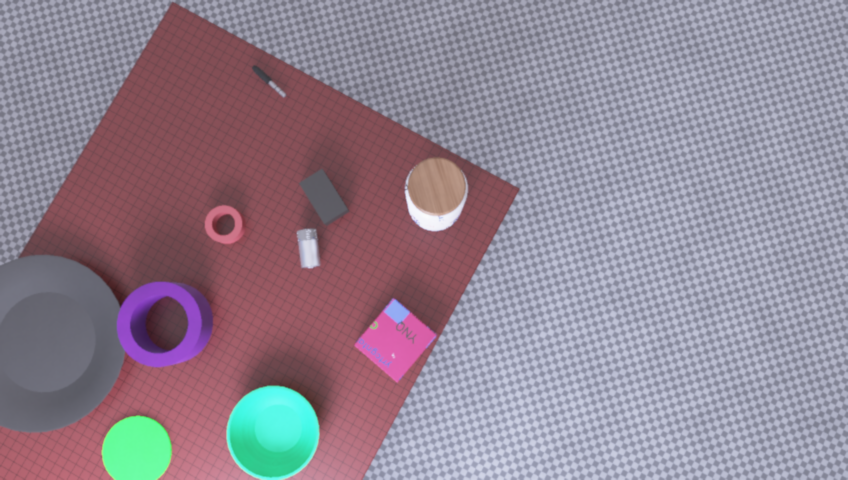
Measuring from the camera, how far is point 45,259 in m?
0.899

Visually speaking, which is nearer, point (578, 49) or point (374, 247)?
point (374, 247)

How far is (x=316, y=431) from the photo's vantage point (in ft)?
2.830

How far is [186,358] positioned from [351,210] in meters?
0.294

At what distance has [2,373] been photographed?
2.958ft

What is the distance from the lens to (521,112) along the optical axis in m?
1.558

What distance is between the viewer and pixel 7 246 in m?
1.535

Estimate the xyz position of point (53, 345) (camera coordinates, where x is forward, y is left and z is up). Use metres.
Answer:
(0.906, 0.505, -0.144)

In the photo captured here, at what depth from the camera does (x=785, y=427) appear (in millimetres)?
1492

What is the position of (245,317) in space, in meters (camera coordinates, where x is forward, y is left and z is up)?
(0.912, 0.245, -0.106)

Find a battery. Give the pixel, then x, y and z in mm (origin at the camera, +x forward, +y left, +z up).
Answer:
(308, 248), at (894, 155, -11)

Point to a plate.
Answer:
(55, 342)

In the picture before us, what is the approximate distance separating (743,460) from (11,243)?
1.737 m

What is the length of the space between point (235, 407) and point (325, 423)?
121 millimetres

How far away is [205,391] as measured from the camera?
2.964 feet

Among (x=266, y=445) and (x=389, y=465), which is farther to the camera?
(x=389, y=465)

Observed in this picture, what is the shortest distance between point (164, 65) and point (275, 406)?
50.3 centimetres

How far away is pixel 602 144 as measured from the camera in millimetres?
1550

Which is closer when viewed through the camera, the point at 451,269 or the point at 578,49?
the point at 451,269
